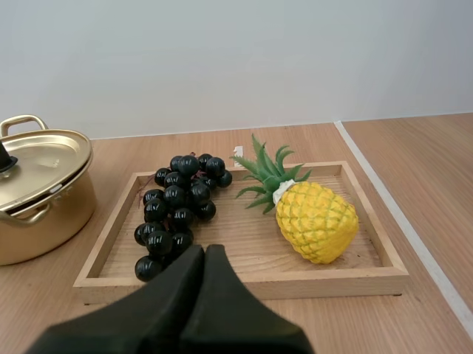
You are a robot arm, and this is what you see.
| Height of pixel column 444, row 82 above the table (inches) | 2.2 |
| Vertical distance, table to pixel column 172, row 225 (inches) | 1.5 |
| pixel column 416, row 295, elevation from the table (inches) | 0.0 |
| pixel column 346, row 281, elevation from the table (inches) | 0.7 |
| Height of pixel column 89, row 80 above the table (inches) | 4.0 |
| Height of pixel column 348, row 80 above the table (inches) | 2.7 |
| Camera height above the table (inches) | 8.6 |
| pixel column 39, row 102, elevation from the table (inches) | 2.9 |
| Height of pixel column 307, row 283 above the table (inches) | 0.7 |
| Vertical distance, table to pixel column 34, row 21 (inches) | 7.3 |
